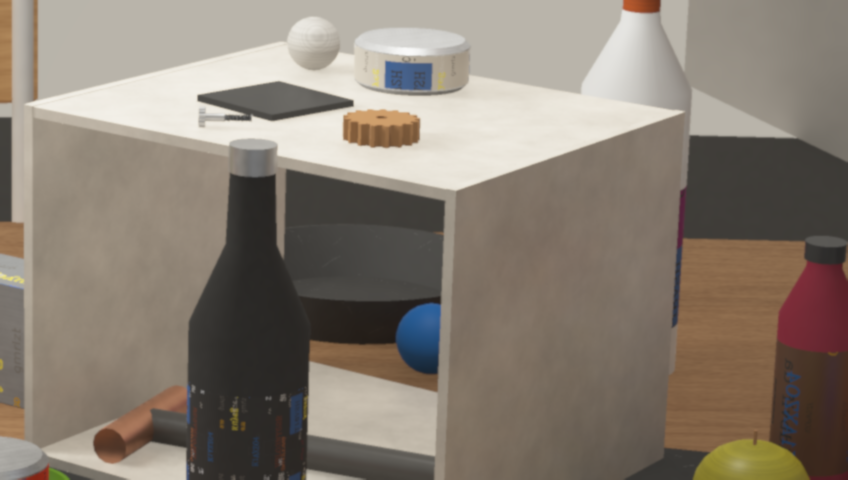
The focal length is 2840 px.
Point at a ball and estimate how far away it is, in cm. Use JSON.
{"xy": [420, 338], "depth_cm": 225.6}
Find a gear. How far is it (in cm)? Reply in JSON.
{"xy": [381, 128], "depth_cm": 190.4}
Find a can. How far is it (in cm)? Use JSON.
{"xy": [411, 61], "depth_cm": 205.3}
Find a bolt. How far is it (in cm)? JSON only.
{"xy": [219, 117], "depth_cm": 194.0}
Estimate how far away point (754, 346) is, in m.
2.391
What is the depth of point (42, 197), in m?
2.012
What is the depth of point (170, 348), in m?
2.171
